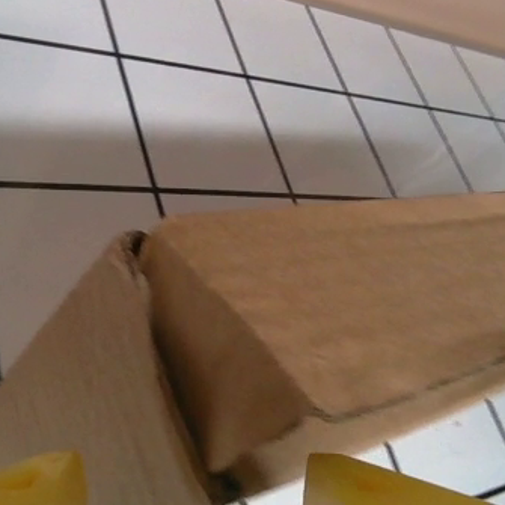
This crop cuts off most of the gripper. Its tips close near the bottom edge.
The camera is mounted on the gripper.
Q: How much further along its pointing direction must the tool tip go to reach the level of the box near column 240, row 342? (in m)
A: Approx. 0.014 meters
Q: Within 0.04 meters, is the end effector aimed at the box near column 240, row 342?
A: Yes
